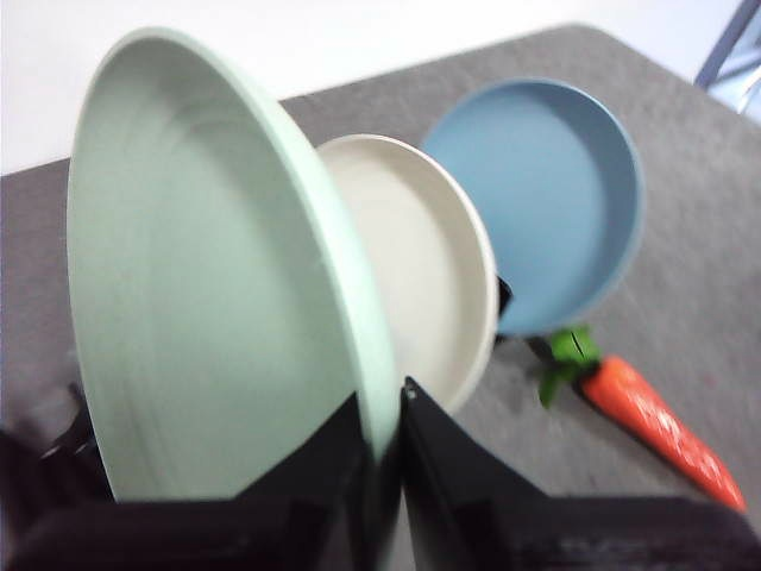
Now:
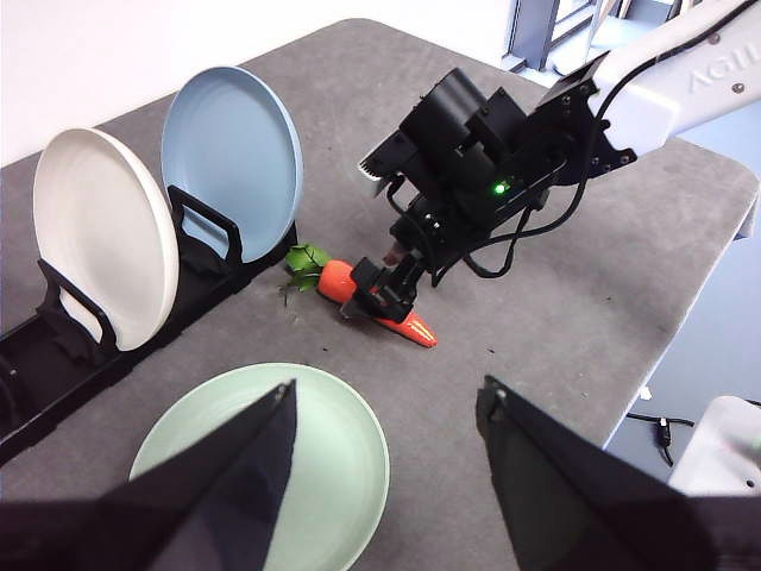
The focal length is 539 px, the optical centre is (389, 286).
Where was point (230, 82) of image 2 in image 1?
[542, 101]
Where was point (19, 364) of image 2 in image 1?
hidden
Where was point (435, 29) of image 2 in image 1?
[653, 51]
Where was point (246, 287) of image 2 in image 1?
hidden
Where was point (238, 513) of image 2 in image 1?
on the gripper
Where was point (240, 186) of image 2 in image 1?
[511, 233]
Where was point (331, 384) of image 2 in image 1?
hidden
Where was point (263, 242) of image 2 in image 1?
[530, 314]
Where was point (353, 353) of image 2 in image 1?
hidden
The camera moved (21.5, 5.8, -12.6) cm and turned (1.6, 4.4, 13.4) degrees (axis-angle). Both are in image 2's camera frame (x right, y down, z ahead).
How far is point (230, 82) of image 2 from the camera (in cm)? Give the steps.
Same point in image 1: (542, 101)
Lens distortion: small
Without the rotation = (542, 101) rotated by (-1.6, -4.4, -13.4) degrees = (453, 95)
Disparity in x = 453 - 230 = 223 px
Pixels from centre = 453 - 389 = 64 px
Depth = (focal length × move right - pixels from centre × move ahead) / disparity = (539 × 21.5 - 64 × (-12.6)) / 223 = (11588.5 - (-806.4)) / 223 = 12394.9 / 223 = 55.6 cm
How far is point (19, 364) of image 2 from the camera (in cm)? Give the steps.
Same point in image 1: hidden, so can't triangulate
Estimated depth ≈ 50.3 cm
